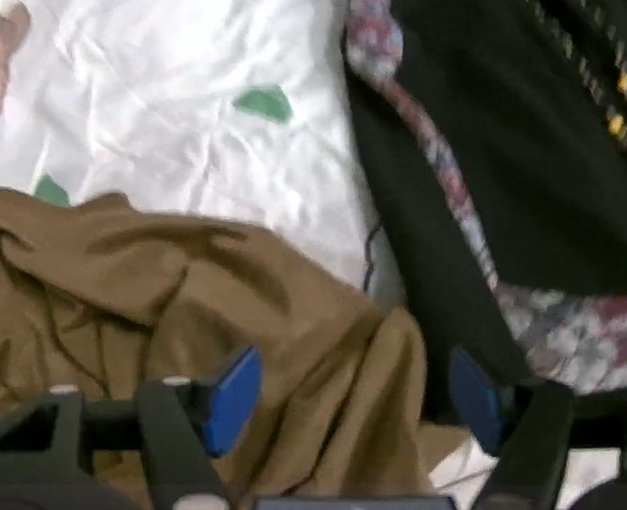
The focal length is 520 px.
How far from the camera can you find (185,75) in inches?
16.85

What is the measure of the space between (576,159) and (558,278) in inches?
4.01

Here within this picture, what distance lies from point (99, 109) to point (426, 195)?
0.29m

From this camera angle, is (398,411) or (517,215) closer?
(398,411)

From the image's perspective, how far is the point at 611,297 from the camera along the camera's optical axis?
11.55 inches

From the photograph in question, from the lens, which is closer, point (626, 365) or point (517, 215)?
point (626, 365)

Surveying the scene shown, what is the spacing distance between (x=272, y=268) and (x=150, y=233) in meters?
0.08

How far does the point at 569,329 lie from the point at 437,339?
8.7cm

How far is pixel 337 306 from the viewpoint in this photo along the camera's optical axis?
0.28m

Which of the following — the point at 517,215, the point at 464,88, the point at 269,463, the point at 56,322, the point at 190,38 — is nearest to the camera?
the point at 269,463

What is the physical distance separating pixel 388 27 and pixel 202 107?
16.9cm

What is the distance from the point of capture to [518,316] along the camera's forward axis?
299 mm

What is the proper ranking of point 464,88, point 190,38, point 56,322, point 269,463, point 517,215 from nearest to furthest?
point 269,463, point 56,322, point 517,215, point 464,88, point 190,38

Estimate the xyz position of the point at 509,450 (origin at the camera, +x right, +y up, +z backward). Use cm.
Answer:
(3.0, -3.0, -7.1)

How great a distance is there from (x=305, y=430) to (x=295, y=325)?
0.05 metres

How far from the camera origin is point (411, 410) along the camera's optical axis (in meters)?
0.24

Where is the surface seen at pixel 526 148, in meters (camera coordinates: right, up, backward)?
(0.157, 0.079, -0.353)

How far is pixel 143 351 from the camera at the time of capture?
272 mm

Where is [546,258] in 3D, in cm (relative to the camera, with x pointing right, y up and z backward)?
(15.3, -0.3, -31.4)

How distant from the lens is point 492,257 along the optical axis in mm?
318

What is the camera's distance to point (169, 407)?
3.50 inches

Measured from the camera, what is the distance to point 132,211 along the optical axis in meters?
0.30

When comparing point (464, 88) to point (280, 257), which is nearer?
point (280, 257)
